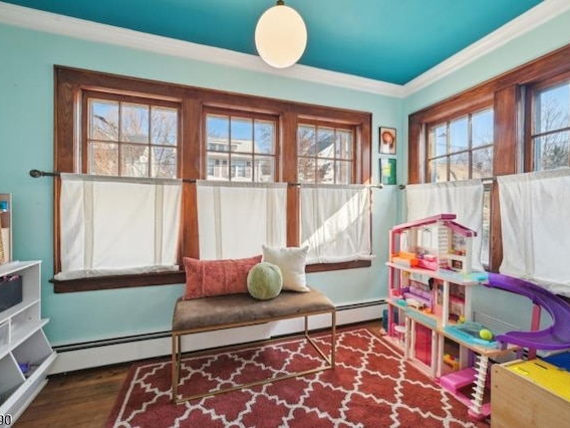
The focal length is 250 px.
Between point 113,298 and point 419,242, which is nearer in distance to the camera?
point 113,298

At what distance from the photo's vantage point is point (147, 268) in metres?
2.08

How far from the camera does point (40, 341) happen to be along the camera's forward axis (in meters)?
1.79

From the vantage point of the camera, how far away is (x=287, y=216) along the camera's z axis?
8.39 feet

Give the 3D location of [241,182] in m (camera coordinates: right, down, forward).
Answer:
(-0.41, -0.29, 2.35)

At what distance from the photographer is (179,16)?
1840mm

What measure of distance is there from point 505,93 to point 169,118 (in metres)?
2.80

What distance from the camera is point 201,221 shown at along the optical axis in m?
2.25

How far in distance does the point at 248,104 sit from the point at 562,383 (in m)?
2.76

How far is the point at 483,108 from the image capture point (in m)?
2.32

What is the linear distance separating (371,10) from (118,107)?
6.96 ft

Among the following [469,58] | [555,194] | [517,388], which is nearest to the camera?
[517,388]

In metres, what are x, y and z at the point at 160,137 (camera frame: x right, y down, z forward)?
(-1.11, -0.68, 2.23)

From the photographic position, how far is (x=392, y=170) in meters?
2.99

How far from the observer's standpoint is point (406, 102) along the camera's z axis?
2995 millimetres

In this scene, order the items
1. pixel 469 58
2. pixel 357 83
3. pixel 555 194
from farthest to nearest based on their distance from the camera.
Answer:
pixel 357 83, pixel 469 58, pixel 555 194

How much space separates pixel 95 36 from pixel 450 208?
3309 mm

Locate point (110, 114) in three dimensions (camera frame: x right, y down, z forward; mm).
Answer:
(-1473, -842, 2116)

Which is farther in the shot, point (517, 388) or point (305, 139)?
point (305, 139)

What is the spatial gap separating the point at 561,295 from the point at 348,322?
166 centimetres

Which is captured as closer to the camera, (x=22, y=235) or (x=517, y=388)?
(x=517, y=388)

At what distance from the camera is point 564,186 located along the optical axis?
171 cm

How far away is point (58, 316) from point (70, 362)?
1.16ft
